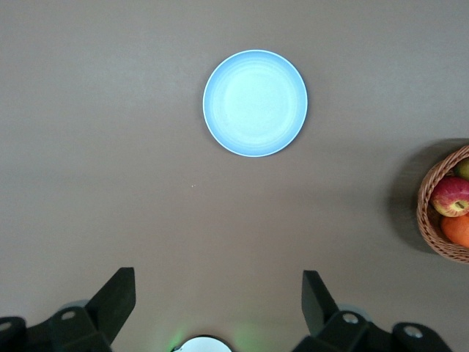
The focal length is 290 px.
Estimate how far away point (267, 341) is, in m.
0.70
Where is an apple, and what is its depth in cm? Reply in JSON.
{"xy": [451, 196], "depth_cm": 50.1}
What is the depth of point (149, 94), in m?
0.57
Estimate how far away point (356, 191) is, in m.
0.59
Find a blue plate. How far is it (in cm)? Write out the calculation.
Location: (256, 103)
Edge pixels: (255, 50), (255, 157)
Size in the image = 157 - 50 = 107 px
Real size ~ 19.9 cm
Distance from the camera = focal length * real size / size in the image = 290 * 19.9 / 107 = 53.9 cm
